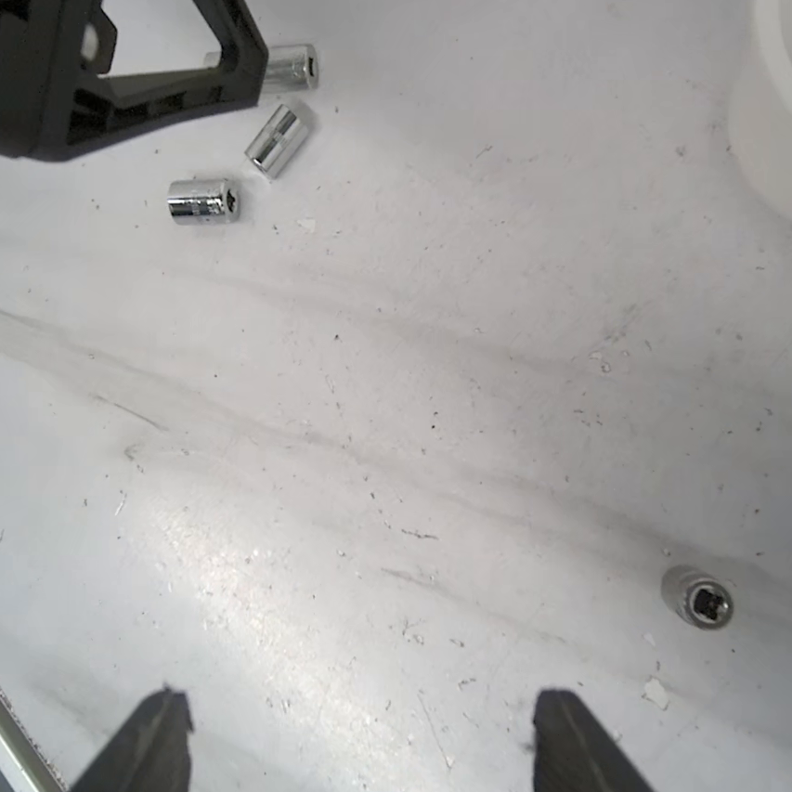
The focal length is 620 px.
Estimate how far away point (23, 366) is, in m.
0.286
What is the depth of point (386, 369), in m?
0.244
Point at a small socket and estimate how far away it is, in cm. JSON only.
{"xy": [201, 201], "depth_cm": 27.0}
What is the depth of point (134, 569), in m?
0.257
